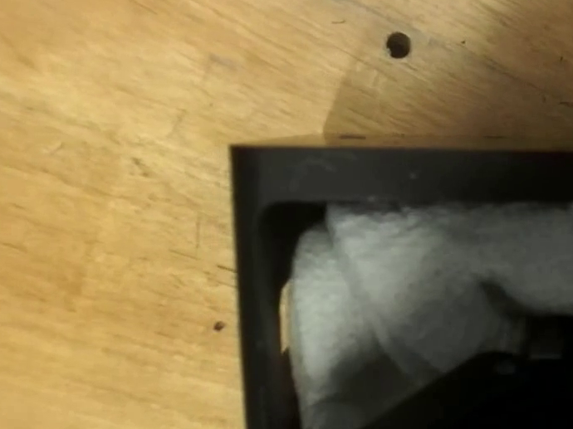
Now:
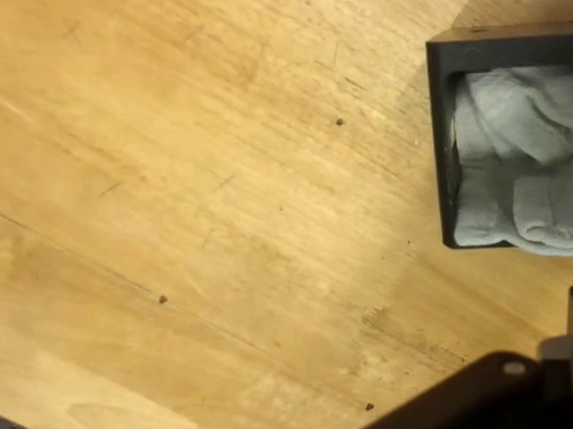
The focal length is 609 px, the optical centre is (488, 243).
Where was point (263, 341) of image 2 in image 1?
out of view
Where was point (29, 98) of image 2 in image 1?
out of view
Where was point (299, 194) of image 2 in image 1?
out of view
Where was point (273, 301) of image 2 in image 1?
out of view
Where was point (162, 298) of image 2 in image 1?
out of view
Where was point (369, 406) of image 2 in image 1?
out of view
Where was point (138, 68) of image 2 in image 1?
out of view
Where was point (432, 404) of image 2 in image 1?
on the gripper
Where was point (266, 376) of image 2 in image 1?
out of view
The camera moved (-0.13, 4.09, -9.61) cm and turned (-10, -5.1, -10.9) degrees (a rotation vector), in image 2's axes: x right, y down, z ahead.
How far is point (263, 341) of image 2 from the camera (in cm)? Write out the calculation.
Same point in image 1: out of view, so can't triangulate
Estimated depth ~ 40.6 cm
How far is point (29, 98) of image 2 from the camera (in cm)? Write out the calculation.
Same point in image 1: out of view, so can't triangulate
Estimated depth ~ 34.9 cm
